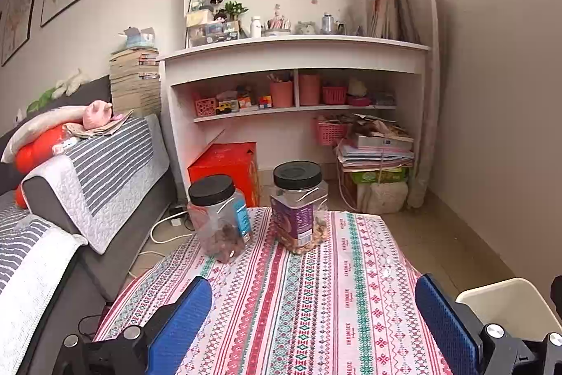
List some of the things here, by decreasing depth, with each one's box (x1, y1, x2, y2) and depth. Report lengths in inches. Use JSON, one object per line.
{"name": "pink plastic basket", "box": [315, 119, 350, 146], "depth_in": 46.0}
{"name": "pink plastic basket", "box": [322, 86, 347, 104], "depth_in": 43.5}
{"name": "pink plastic basket", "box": [195, 97, 218, 117], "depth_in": 40.8}
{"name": "red cardboard box", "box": [188, 142, 260, 207], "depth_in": 39.2}
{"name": "stack of books", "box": [110, 48, 161, 116], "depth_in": 30.5}
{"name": "clear plastic jar", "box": [270, 161, 329, 254], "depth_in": 18.1}
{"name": "clear plastic jar", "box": [187, 174, 252, 263], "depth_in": 17.4}

